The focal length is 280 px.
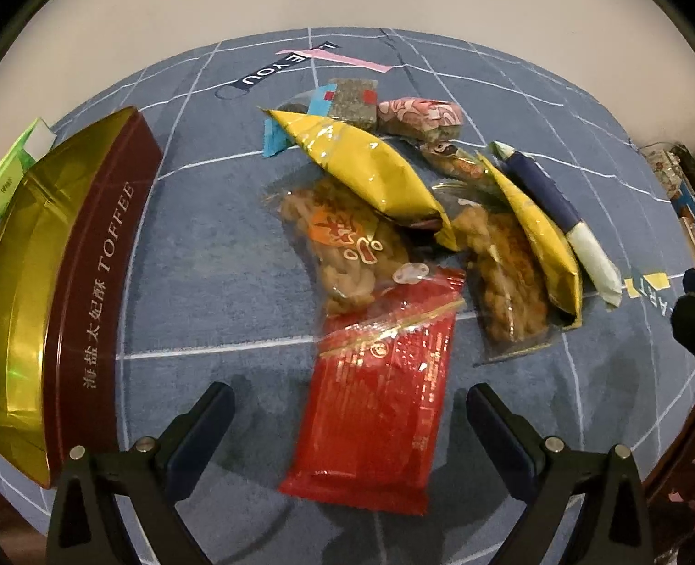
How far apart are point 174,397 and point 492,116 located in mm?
315

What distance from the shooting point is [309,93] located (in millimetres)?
151

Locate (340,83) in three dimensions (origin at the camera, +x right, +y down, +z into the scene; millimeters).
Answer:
(-5, -140, 162)

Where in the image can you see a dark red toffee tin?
[102,276]

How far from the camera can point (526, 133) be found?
199 millimetres

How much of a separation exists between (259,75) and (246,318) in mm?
240

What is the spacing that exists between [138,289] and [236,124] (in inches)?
5.45

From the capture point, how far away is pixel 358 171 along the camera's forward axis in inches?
3.86

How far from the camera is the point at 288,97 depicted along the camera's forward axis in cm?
19.3

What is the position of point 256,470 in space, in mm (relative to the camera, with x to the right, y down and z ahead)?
(-40, 81, 98)

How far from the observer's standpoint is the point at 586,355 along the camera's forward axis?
4.80 inches

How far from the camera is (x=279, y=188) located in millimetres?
154

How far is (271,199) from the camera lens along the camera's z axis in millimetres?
151

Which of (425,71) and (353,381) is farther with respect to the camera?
(425,71)

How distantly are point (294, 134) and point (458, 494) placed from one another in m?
0.172

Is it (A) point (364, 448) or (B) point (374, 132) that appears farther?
(B) point (374, 132)

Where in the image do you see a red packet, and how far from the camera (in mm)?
[377,396], 101 mm

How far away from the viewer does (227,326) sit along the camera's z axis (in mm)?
123
